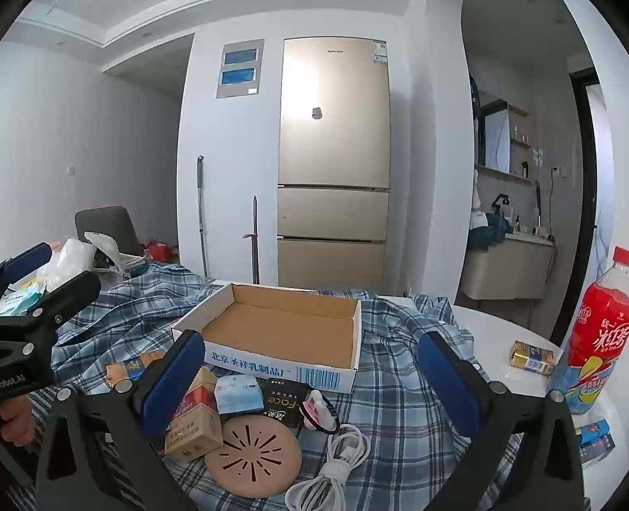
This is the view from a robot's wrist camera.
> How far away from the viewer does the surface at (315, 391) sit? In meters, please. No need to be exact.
0.20 m
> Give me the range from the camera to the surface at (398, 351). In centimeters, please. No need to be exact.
34 cm
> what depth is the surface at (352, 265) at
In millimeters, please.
1217 mm
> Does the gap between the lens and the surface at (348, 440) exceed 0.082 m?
yes
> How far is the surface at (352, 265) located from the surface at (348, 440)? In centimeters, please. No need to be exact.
104 cm
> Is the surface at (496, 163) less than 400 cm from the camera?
yes
